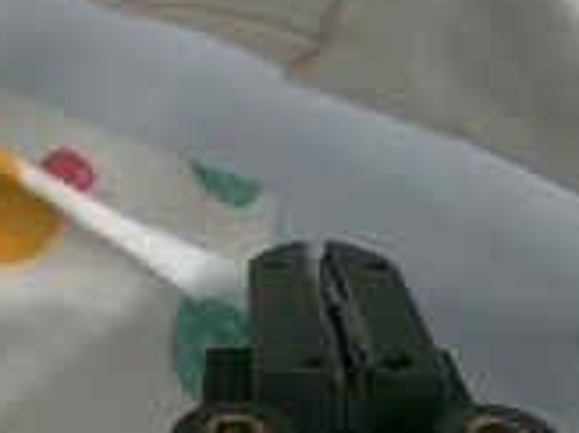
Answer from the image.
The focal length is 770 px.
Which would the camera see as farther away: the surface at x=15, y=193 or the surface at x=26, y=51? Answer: surface at x=26, y=51
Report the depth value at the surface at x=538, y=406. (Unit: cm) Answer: 22.2
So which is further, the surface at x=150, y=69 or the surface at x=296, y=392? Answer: surface at x=150, y=69
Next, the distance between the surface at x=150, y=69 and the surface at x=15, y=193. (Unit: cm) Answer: 7.4
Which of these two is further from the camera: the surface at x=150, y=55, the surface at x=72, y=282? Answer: surface at x=150, y=55
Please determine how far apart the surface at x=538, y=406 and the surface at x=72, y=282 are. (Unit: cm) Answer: 13.6
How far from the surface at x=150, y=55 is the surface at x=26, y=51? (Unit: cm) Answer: 3.8
